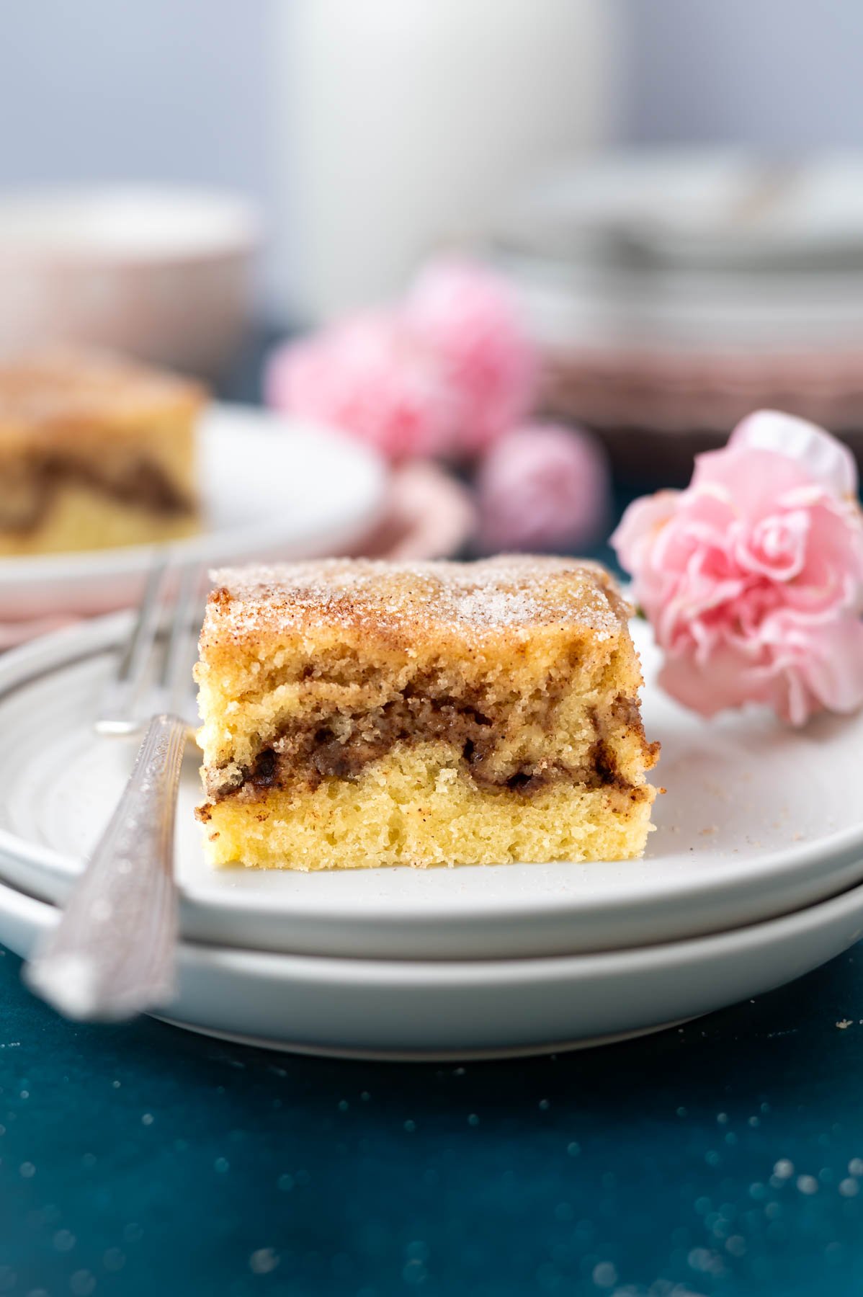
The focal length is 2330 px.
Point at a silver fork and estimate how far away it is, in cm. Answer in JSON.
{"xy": [137, 834], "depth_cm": 45.4}
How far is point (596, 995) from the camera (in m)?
0.441
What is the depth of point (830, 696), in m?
0.553
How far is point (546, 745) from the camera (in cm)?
51.3
